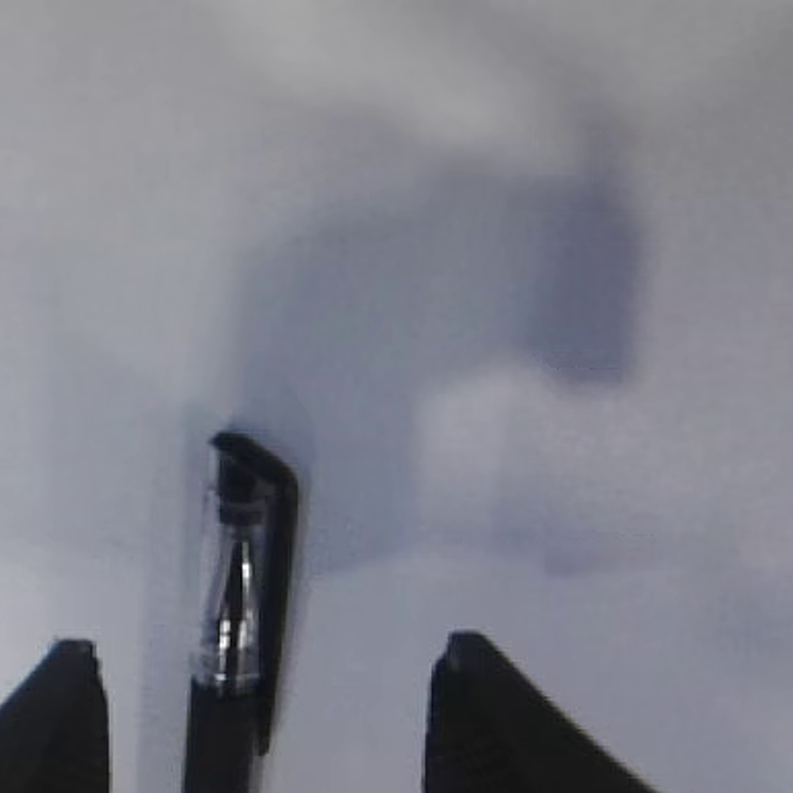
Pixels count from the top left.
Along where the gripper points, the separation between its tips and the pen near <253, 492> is 22 mm.
